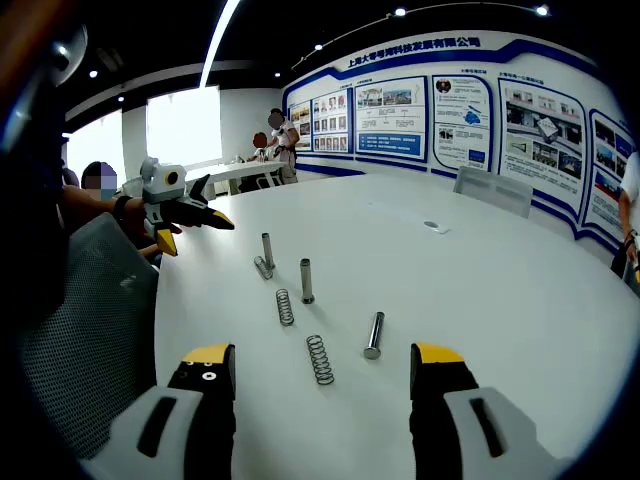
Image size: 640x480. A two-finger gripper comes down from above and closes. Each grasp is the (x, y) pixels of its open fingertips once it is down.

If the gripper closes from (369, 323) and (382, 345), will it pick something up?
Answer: No

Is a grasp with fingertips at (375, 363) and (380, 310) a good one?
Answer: Yes

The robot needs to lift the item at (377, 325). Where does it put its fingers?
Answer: [[360, 330], [390, 337]]

